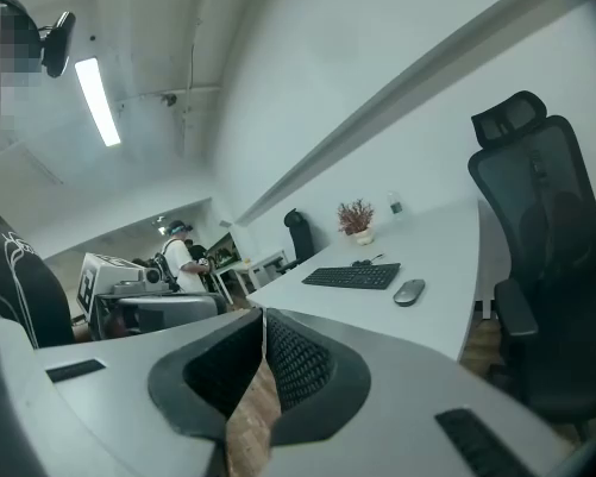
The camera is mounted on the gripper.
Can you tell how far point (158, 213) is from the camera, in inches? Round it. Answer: Roughly 101 inches
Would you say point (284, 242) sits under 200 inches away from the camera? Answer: Yep
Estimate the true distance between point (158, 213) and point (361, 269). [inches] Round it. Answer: Roughly 130 inches
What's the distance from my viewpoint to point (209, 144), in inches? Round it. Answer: Roughly 105 inches
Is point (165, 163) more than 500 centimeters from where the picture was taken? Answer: Nope
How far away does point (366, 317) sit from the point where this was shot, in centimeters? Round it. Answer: Roughly 44 centimeters
